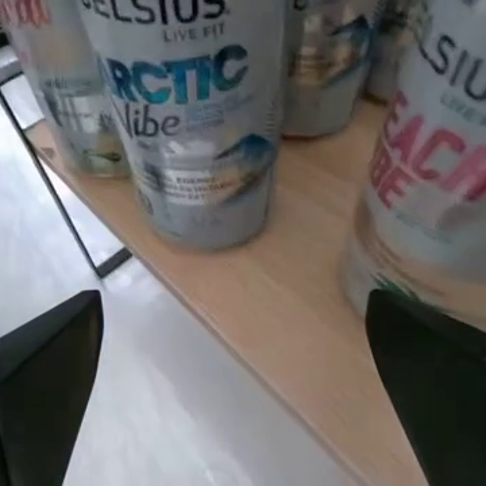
### If a divider is placed between the Arctic Vibe can at (197,122) and the Peach Vibe can at (479,149), on which side of it in the image does the Peach Vibe can at (479,149) end up, right or left?
right

### If someone behind the camera can't find the Arctic Vibe can at (197,122), should I say check to the left or right of the Peach Vibe can at (479,149)?
left

